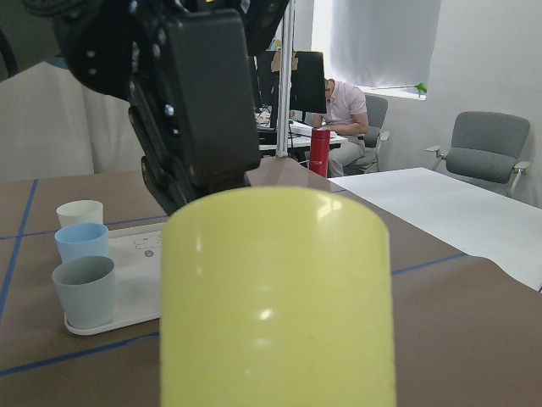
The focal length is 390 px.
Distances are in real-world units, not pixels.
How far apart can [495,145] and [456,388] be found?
2475 mm

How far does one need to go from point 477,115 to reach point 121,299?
2.671 meters

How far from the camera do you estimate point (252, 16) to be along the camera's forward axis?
23.6 cm

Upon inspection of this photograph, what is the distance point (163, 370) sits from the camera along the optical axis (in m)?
0.117

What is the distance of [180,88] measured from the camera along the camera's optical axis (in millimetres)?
150

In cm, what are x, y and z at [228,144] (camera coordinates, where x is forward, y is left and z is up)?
(16.4, 1.8, 2.4)

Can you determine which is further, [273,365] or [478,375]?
[478,375]

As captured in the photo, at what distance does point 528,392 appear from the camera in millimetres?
455

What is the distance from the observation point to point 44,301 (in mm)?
592

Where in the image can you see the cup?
(275, 297)

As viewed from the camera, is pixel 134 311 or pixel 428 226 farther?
pixel 428 226

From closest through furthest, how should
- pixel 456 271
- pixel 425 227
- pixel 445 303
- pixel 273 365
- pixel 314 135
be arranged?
pixel 273 365
pixel 445 303
pixel 456 271
pixel 425 227
pixel 314 135

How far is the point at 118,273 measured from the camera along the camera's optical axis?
670 millimetres

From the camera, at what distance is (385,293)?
0.121 meters

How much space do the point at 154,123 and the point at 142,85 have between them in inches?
0.76

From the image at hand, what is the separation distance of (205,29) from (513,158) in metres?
2.773

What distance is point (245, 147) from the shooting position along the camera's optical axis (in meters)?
0.168

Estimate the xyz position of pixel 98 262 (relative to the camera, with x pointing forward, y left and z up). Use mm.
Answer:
(554, 245, -85)
